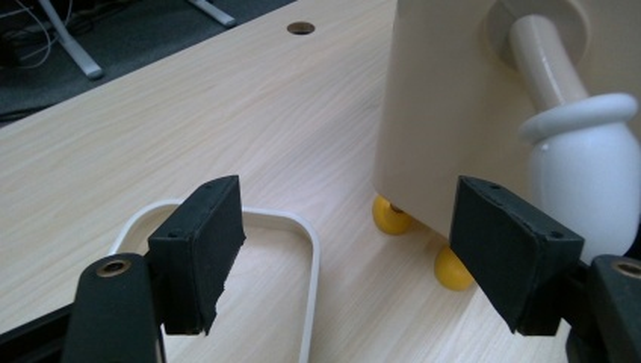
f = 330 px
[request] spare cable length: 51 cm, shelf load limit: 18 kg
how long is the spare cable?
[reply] 51 cm
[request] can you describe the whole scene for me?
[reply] a black two-fingered gripper is held over a light wood-grain table, with a shallow pale-rimmed tray on the left and a big cream object standing on round yellow feet on the right. the cream object has a pale rod sticking out of it with a white rounded end. past the table edge there's a dark carpet with some cables and light-coloured furniture legs.
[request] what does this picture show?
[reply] a black gripper over a light wooden table with a shallow tray and a large cream object on yellow feet.
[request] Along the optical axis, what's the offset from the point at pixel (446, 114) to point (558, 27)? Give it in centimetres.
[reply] -5.7
